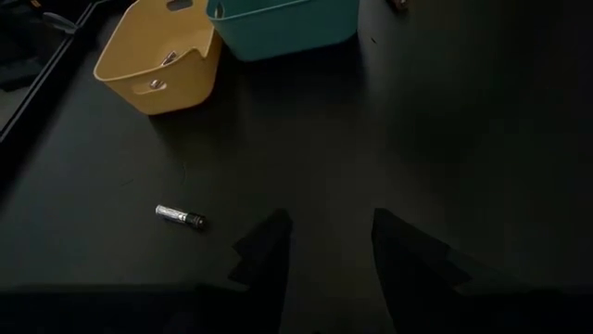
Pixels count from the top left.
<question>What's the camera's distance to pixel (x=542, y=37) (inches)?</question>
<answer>about 10.0 inches</answer>
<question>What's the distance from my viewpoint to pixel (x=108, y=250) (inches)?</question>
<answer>about 9.5 inches</answer>
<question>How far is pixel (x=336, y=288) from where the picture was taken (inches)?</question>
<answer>about 7.3 inches</answer>
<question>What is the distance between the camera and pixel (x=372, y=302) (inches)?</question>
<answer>about 6.9 inches</answer>
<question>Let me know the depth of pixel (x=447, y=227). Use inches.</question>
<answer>about 7.4 inches</answer>
